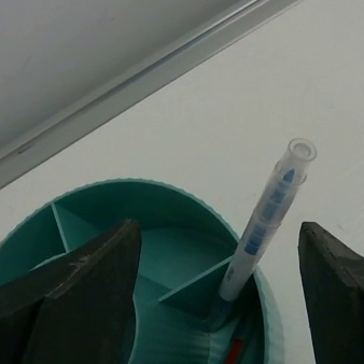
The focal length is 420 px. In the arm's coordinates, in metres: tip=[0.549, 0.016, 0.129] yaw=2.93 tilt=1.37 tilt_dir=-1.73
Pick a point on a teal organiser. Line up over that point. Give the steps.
Teal organiser: pixel (155, 186)
Spot straight below the gripper: (235, 253)
Error right in the image ≈ -0.039 m
Error up in the image ≈ 0.036 m
Image right, in the arm's axes = (cos(yaw), sin(yaw)) = (cos(2.93), sin(2.93)) = (-0.978, 0.210)
Image up, in the arm's axes = (-sin(yaw), cos(yaw)) = (-0.210, -0.978)
Move = error right × image right + error up × image up = -0.039 × (-0.978, 0.210) + 0.036 × (-0.210, -0.978) = (0.031, -0.043) m
Target = tip + move = (0.549, 0.016) + (0.031, -0.043) = (0.580, -0.027) m
Length of the move = √(0.031² + (-0.043)²) = 0.053 m
Lined up before moving (within 0.02 m)? 0.053 ≥ 0.02, so no
